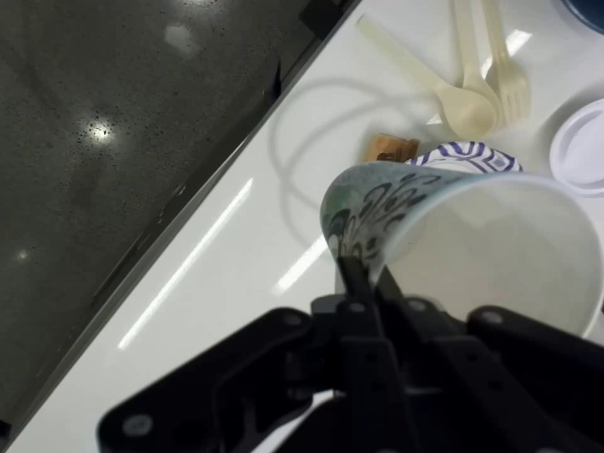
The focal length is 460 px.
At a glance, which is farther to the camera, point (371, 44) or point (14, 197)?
point (14, 197)

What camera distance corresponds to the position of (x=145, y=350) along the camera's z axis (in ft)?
1.706

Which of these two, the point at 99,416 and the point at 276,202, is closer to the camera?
the point at 276,202

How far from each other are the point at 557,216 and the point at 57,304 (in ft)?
5.325

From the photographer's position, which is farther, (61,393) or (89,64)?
(89,64)

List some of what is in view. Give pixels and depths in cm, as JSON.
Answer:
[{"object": "cup", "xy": [377, 204], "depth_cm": 17.2}]

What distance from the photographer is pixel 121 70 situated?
1196mm

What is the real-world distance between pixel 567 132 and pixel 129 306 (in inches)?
18.22

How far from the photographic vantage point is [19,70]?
1.181 metres

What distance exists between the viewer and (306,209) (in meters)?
0.456

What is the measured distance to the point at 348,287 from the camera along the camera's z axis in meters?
0.143

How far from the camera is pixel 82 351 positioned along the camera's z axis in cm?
52.4

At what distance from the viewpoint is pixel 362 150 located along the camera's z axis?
17.07 inches

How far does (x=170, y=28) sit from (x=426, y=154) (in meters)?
0.980

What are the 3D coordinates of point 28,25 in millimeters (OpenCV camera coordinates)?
(-690, -507, 1136)

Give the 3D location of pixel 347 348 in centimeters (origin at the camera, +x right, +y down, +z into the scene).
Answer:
(1.0, 2.7, 10.1)

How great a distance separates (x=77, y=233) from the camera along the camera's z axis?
138.9 centimetres

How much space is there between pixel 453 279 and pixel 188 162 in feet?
3.891
